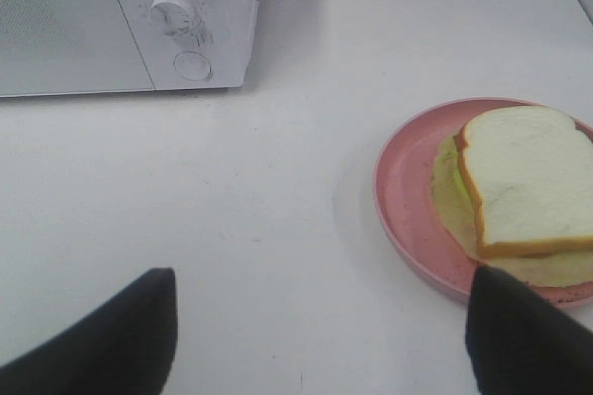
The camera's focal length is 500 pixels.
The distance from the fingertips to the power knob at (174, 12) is 37.9cm.
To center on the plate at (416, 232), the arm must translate right.
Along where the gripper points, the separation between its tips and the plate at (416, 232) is 26.1cm.
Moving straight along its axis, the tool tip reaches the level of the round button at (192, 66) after 40.5cm.
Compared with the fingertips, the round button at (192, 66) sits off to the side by 12.0cm left.
